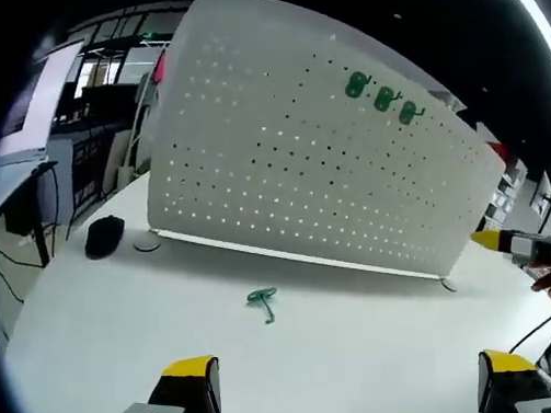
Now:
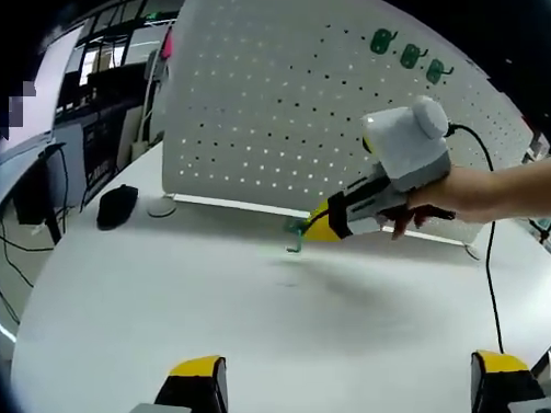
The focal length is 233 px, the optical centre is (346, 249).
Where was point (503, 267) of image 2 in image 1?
[481, 296]
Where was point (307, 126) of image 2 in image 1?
[283, 170]
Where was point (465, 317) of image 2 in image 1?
[439, 348]
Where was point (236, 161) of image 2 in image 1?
[217, 202]
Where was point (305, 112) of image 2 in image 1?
[282, 156]
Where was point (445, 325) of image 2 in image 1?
[419, 358]
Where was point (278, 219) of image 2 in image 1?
[257, 259]
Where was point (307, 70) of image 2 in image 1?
[285, 115]
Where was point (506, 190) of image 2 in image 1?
moved
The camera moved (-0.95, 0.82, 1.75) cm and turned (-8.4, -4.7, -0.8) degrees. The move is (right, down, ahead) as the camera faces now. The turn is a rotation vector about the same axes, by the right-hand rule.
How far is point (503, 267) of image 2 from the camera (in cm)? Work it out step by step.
Match in image 1: (481, 296)
Lens distortion: too large to triangulate
Depth ≈ 57.9 cm
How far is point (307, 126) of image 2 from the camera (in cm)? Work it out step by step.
Match in image 1: (283, 170)
Lens distortion: too large to triangulate
Depth ≈ 29.6 cm
